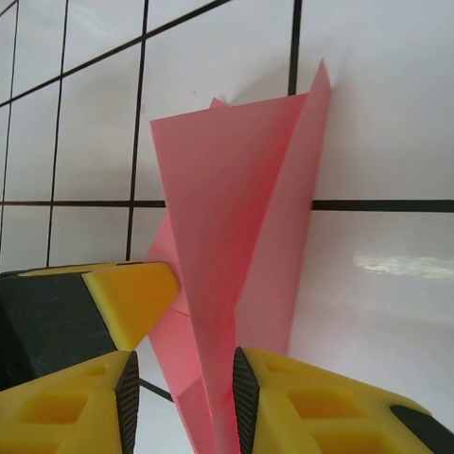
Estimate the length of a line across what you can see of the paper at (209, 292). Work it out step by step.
Actual size ≈ 15.2 cm
Endpoints: (186, 428), (241, 105)
Size in the image = √((241 - 186)² + (428 - 105)²) = 328 px
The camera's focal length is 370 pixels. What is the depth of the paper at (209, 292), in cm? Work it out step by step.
Depth = focal length × actual size / size in the image = 370 × 15.2 / 328 = 17.1 cm
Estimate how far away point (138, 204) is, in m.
0.219
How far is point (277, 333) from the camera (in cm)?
14.5
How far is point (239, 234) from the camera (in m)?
0.155
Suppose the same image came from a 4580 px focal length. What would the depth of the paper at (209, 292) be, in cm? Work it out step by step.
Depth = focal length × actual size / size in the image = 4580 × 15.2 / 328 = 212.2 cm
